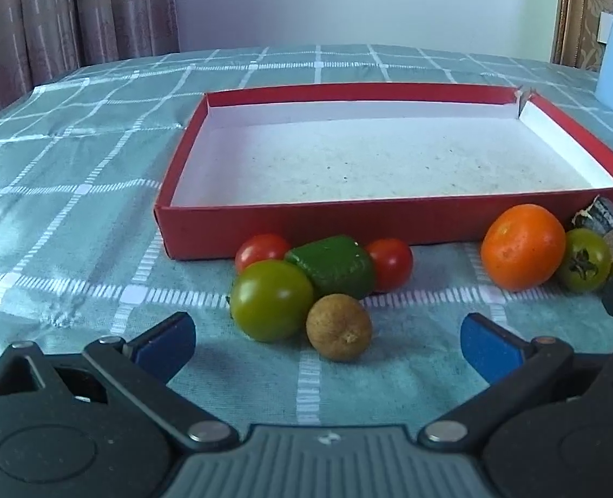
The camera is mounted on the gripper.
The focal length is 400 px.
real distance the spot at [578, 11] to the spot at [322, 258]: 109cm
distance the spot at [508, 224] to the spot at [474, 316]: 7cm
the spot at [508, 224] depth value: 18cm
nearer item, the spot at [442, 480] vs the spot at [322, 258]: the spot at [442, 480]
